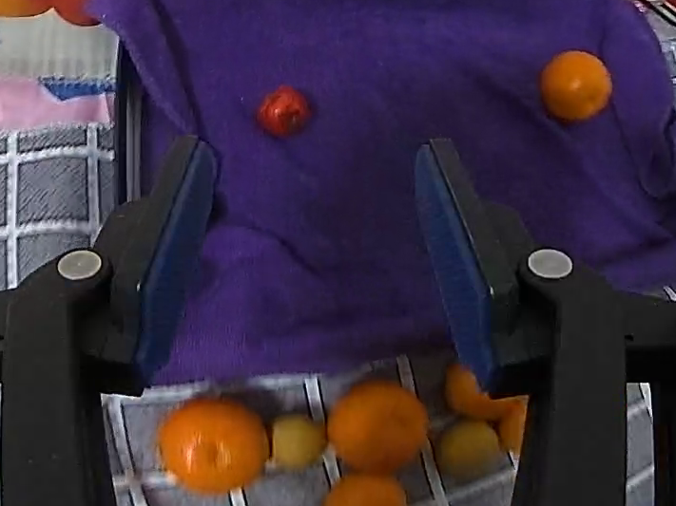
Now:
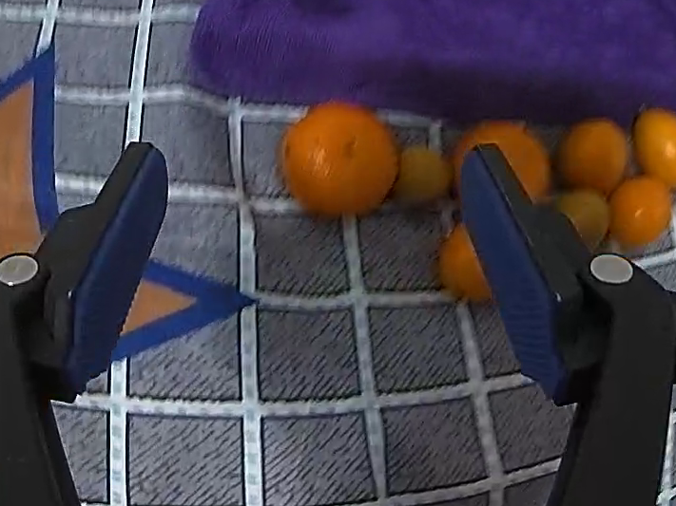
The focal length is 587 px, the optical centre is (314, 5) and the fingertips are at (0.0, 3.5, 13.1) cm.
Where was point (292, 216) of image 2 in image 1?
[182, 487]
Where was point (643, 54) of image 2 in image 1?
[554, 227]
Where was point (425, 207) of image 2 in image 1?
[306, 466]
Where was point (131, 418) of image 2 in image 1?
out of view
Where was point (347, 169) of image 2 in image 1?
[216, 467]
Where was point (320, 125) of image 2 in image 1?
[188, 424]
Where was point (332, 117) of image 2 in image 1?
[198, 416]
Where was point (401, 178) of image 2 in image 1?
[277, 452]
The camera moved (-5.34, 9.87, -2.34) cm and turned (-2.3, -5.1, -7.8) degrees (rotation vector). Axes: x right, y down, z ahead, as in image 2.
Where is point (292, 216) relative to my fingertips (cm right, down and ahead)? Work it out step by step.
In image 1: (182, 487)
Lens distortion: too large to triangulate
Estimated depth ~ 20.4 cm
Right of the camera ~ -0.8 cm
Down from the camera ~ 7.7 cm
Offset = (right, down, depth) - fingertips = (-0.8, 7.7, 20.4) - (0.0, 3.5, 13.1) = (-0.8, 4.2, 7.3) cm
Is that point where the fingertips would close? no
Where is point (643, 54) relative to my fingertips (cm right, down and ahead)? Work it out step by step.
In image 1: (554, 227)
Lens distortion: too large to triangulate
Estimated depth ~ 29.4 cm
Right of the camera ~ 18.6 cm
Down from the camera ~ 2.8 cm
Offset = (right, down, depth) - fingertips = (18.6, 2.8, 29.4) - (0.0, 3.5, 13.1) = (18.6, -0.7, 16.3) cm
Is that point where the fingertips would close? no
